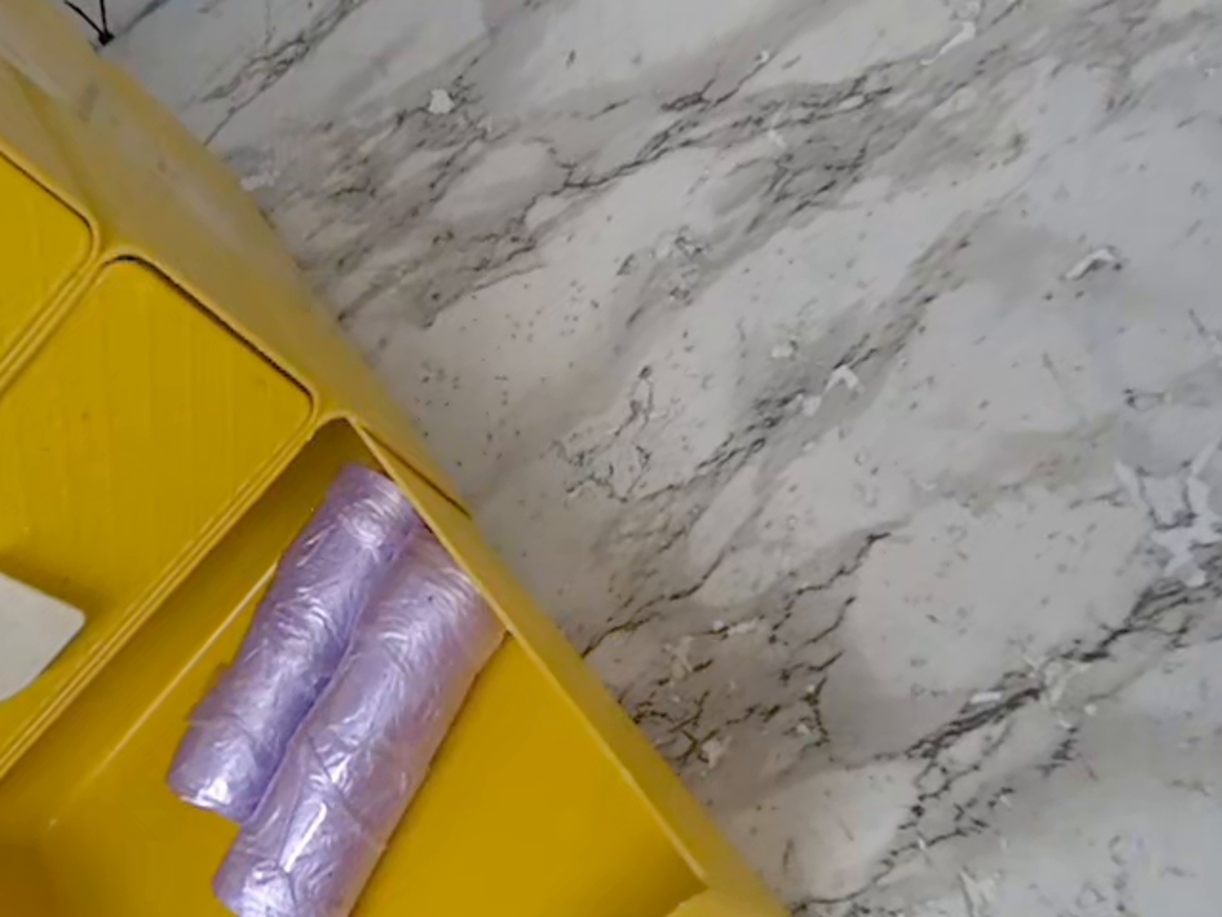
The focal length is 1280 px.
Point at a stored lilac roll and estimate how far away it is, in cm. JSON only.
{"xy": [331, 568], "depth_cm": 35.5}
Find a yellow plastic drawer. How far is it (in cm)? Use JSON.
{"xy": [140, 425], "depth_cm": 29.3}
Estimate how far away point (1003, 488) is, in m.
0.301
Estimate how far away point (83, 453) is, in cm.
29.0
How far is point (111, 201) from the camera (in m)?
0.277
